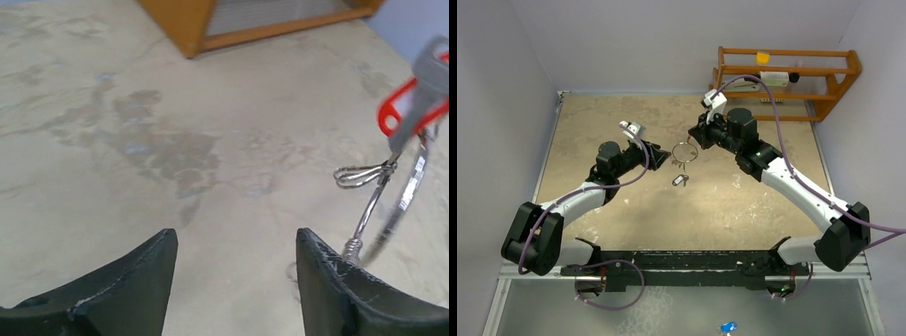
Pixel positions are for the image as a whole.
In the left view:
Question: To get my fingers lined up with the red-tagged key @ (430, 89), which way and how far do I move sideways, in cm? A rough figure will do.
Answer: Around 9 centimeters to the right.

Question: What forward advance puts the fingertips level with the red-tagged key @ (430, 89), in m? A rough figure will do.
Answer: Still 0.05 meters.

